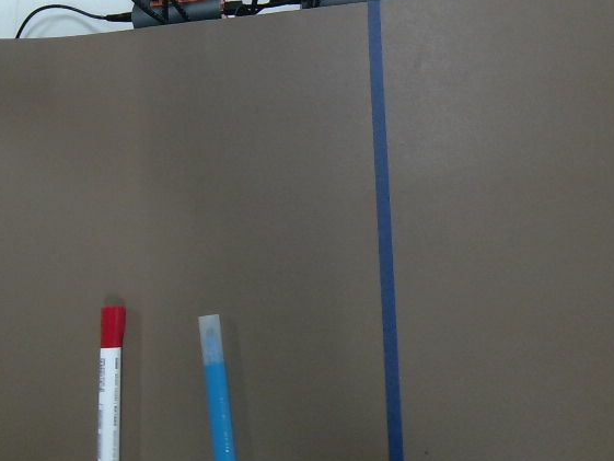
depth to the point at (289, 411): 366 millimeters
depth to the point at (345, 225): 384 millimeters
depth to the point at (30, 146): 421 millimeters
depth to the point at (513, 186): 376 millimeters
